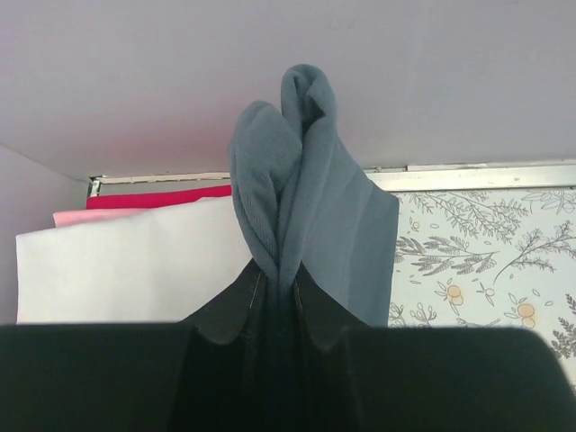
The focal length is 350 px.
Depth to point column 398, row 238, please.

Looks like 13.1in.

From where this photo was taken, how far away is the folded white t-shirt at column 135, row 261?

Its depth is about 11.8in.

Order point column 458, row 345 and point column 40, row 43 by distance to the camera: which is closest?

Point column 458, row 345 is nearer.

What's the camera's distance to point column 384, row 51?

About 8.4in.

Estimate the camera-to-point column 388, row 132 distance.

It's roughly 11.9in from the lens.

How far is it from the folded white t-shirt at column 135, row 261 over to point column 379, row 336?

The distance is about 11.8in.

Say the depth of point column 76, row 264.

Roughly 12.1in.

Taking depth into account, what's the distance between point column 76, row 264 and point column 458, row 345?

Just about 13.3in.

